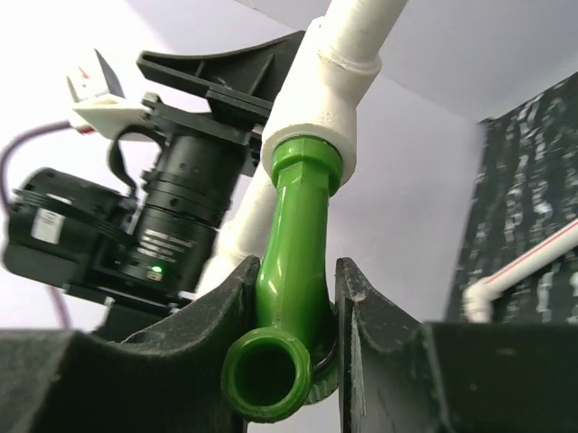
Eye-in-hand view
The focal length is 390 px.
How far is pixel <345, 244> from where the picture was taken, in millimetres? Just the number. 700
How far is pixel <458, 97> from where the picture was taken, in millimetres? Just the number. 751
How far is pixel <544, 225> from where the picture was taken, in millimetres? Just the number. 509
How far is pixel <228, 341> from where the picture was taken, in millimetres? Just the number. 94
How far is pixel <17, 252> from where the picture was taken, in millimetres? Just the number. 254
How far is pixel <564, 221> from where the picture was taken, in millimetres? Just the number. 478
